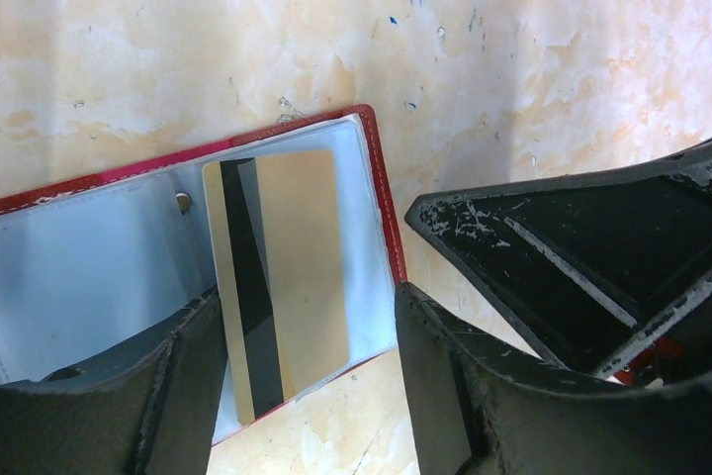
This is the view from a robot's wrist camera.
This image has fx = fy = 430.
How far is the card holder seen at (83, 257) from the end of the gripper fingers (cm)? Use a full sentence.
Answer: The distance separating the card holder seen at (83, 257) from the fingertips is 7.5 centimetres.
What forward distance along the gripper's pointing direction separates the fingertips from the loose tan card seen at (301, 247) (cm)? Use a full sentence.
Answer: The loose tan card seen at (301, 247) lies ahead of the gripper tips, along the gripper axis, by 1.1 centimetres.
